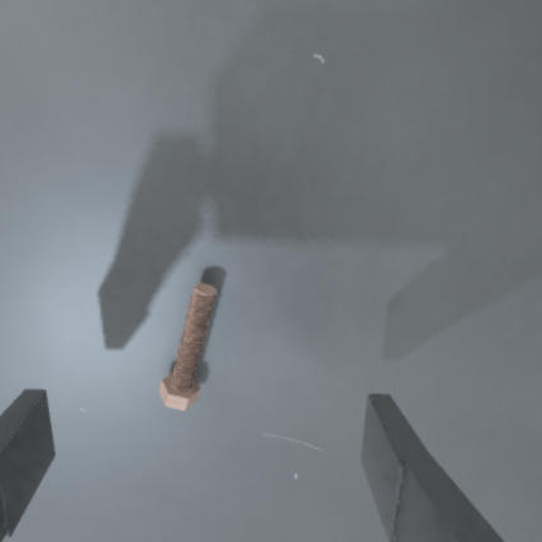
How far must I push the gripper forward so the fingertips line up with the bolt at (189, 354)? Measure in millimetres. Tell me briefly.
21 mm forward.
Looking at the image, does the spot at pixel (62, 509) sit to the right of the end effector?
no
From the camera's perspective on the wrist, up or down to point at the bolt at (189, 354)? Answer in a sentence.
Move the hand up.
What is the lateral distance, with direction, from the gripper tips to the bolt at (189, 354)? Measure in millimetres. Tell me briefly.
Roughly 8 mm left for the bolt at (189, 354).
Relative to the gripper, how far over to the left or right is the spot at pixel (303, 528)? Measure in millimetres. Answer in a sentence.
It comes to 38 mm right.
